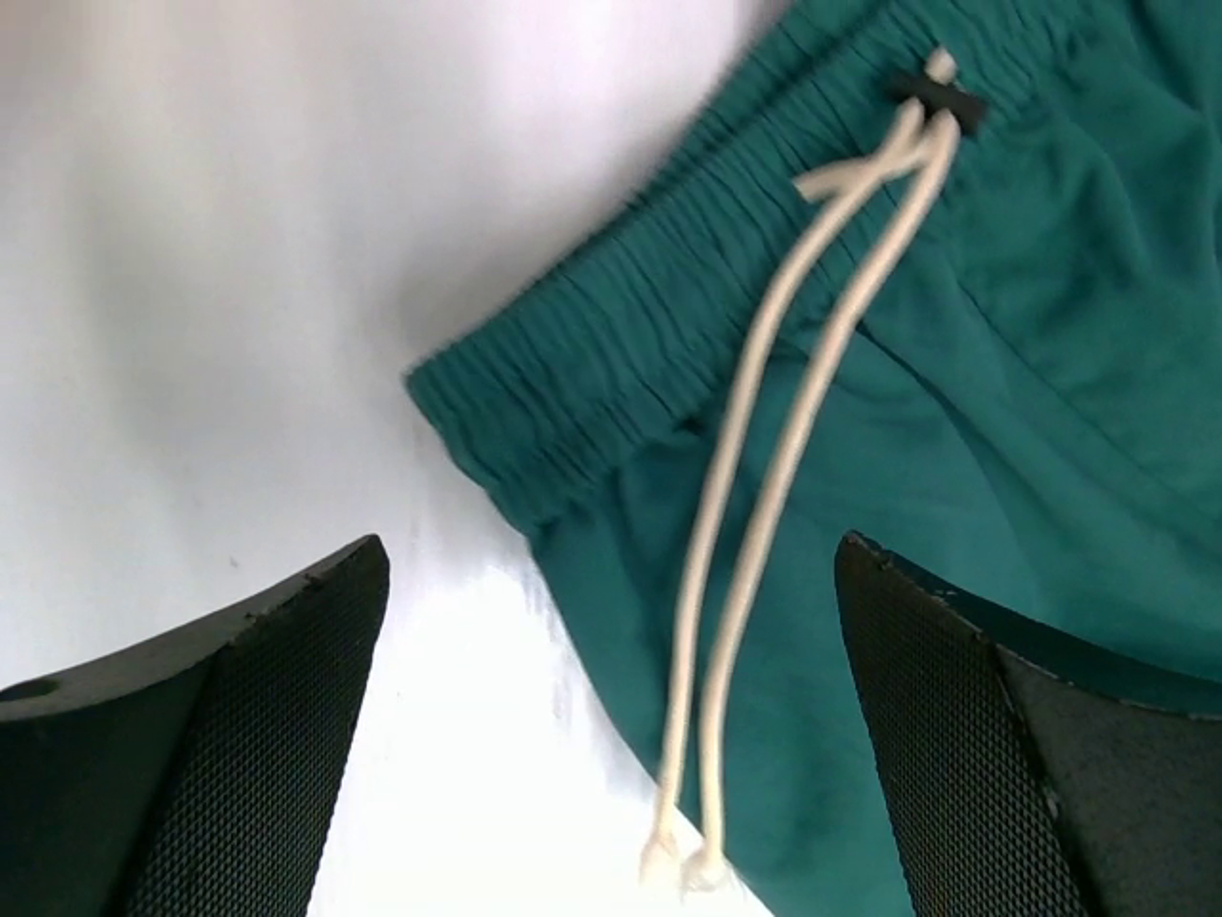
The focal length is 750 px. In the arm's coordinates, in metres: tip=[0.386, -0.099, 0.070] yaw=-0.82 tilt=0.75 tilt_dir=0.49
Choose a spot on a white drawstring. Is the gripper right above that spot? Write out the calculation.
White drawstring: at (923, 148)
Where the gripper would land: (572, 514)
Offset right in the picture ≈ 0.084 m
Offset up in the picture ≈ 0.084 m
Picture right, in the arm's axes = (cos(yaw), sin(yaw)) = (cos(-0.82), sin(-0.82)) = (0.682, -0.731)
Picture up, in the arm's axes = (-sin(yaw), cos(yaw)) = (0.731, 0.682)
Move = offset right · picture right + offset up · picture up = 0.084 · (0.682, -0.731) + 0.084 · (0.731, 0.682) = (0.119, -0.004) m
Target = tip + move = (0.386, -0.099) + (0.119, -0.004) = (0.505, -0.103) m
Length of the move = √(0.119² + (-0.004)²) = 0.119 m
Lined up (within 0.02 m)? 0.119 ≥ 0.02, so no
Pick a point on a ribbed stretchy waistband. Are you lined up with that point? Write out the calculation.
Ribbed stretchy waistband: at (621, 342)
Where the gripper would land: (572, 514)
Offset right in the picture ≈ 0.013 m
Offset up in the picture ≈ 0.040 m
Picture right, in the arm's axes = (cos(yaw), sin(yaw)) = (cos(-0.82), sin(-0.82)) = (0.682, -0.731)
Picture up, in the arm's axes = (-sin(yaw), cos(yaw)) = (0.731, 0.682)
Move = offset right · picture right + offset up · picture up = 0.013 · (0.682, -0.731) + 0.040 · (0.731, 0.682) = (0.038, 0.018) m
Target = tip + move = (0.386, -0.099) + (0.038, 0.018) = (0.424, -0.081) m
Length of the move = √(0.038² + 0.018²) = 0.042 m
Lined up (within 0.02 m)? 0.042 ≥ 0.02, so no
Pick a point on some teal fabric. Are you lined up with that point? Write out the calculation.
Teal fabric: at (1020, 425)
Where the gripper would land: (572, 514)
Offset right in the picture ≈ 0.130 m
Offset up in the picture ≈ 0.016 m
Picture right, in the arm's axes = (cos(yaw), sin(yaw)) = (cos(-0.82), sin(-0.82)) = (0.682, -0.731)
Picture up, in the arm's axes = (-sin(yaw), cos(yaw)) = (0.731, 0.682)
Move = offset right · picture right + offset up · picture up = 0.130 · (0.682, -0.731) + 0.016 · (0.731, 0.682) = (0.100, -0.084) m
Target = tip + move = (0.386, -0.099) + (0.100, -0.084) = (0.486, -0.183) m
Length of the move = √(0.100² + (-0.084)²) = 0.131 m
Lined up (within 0.02 m)? 0.131 ≥ 0.02, so no
